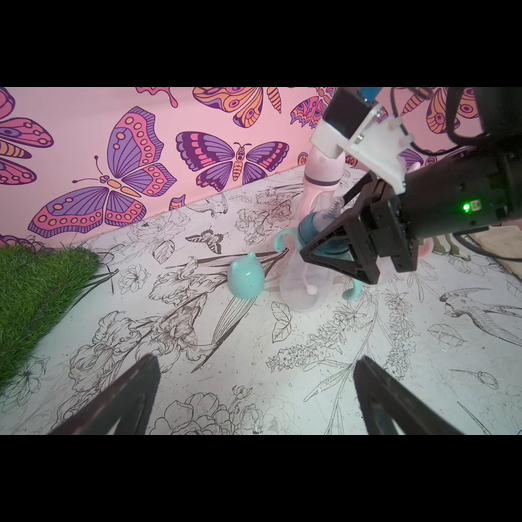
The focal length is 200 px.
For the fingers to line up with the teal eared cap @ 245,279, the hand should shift 2.0 centimeters left.
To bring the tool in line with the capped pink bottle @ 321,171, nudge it right.
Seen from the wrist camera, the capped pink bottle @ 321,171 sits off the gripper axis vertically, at 5.2 centimeters up.
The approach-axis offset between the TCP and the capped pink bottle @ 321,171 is 30.3 centimeters.
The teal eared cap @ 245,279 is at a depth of 32.6 centimeters.
